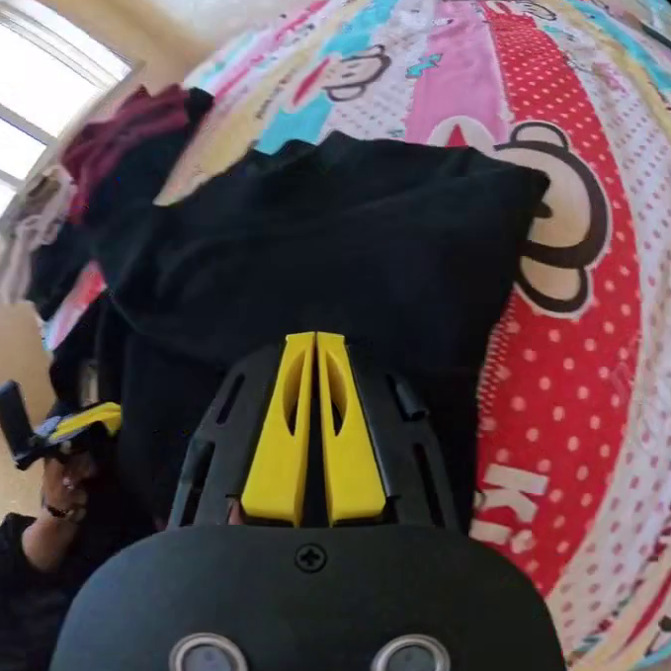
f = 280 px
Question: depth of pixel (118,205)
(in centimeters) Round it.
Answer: 35 cm

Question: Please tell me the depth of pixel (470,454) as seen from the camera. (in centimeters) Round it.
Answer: 13 cm

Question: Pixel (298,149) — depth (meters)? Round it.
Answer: 0.25 m

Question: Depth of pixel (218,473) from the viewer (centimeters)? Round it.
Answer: 6 cm

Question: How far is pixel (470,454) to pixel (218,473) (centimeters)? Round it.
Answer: 12 cm

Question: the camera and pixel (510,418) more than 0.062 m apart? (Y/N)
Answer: Y

